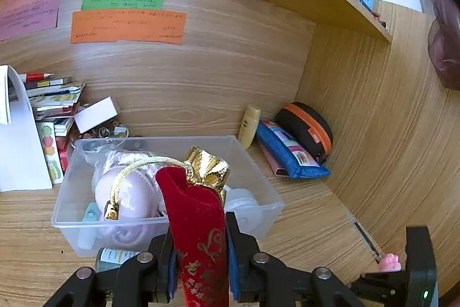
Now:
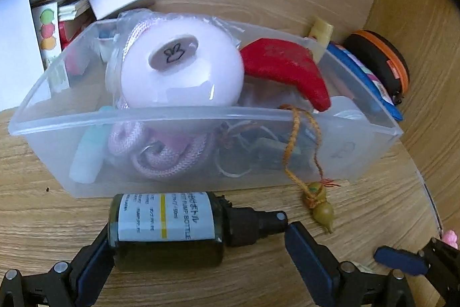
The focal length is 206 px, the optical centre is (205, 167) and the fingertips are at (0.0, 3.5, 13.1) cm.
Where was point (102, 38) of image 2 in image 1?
[86, 151]
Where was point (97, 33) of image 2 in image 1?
[81, 146]
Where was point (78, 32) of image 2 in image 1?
[67, 140]
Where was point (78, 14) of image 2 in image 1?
[67, 131]
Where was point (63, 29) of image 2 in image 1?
[58, 141]
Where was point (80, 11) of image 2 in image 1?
[68, 127]
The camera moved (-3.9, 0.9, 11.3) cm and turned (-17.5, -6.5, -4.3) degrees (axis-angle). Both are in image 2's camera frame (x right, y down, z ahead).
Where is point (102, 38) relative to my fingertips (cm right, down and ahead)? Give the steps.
In image 1: (86, 151)
Lens distortion: too large to triangulate
Depth ≈ 16.3 cm
Right of the camera ≈ -10.6 cm
Down from the camera ≈ -13.3 cm
Offset = (right, down, depth) − fingertips = (-10.6, -13.3, 16.3) − (0.0, 3.5, 13.1) = (-10.6, -16.8, 3.2) cm
Between the fingers? no
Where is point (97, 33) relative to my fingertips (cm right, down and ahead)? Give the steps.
In image 1: (81, 146)
Lens distortion: too large to triangulate
Depth ≈ 15.4 cm
Right of the camera ≈ -10.9 cm
Down from the camera ≈ -13.6 cm
Offset = (right, down, depth) − fingertips = (-10.9, -13.6, 15.4) − (0.0, 3.5, 13.1) = (-10.9, -17.1, 2.3) cm
Between the fingers? no
